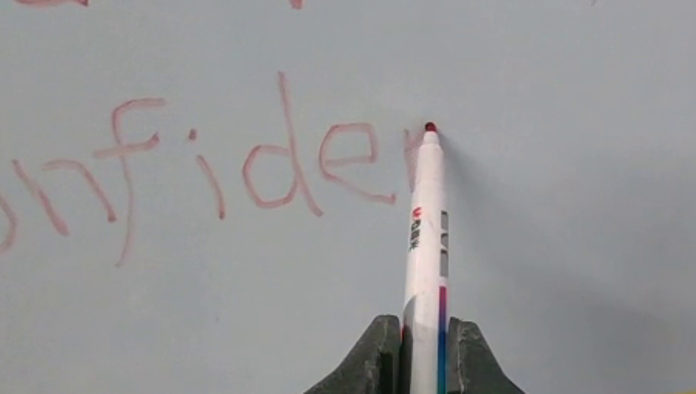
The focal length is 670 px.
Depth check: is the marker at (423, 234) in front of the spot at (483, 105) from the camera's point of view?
Yes.
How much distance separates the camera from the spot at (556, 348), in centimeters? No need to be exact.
Approx. 26 cm.
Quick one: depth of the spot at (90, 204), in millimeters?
Approx. 214 mm.
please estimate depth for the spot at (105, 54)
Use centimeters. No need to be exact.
Approx. 19 cm.
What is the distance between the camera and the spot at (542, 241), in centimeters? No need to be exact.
Approx. 23 cm.
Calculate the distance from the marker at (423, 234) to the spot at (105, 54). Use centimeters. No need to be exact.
Approx. 10 cm.
